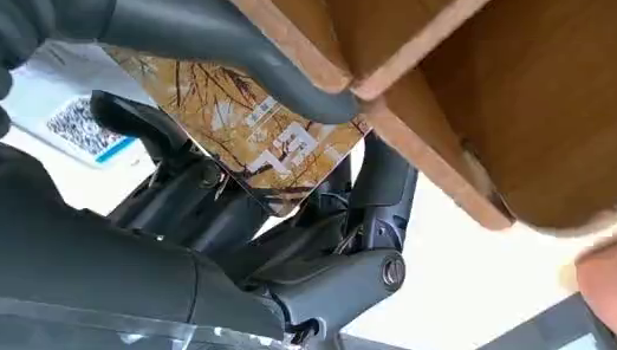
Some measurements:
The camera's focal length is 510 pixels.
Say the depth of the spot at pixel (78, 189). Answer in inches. 8.4
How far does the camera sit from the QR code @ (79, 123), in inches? 7.3
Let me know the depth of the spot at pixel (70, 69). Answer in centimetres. 16.7
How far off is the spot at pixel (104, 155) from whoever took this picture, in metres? 0.200
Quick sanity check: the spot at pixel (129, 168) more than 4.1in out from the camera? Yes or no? yes
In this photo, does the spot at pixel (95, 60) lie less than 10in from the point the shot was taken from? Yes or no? yes
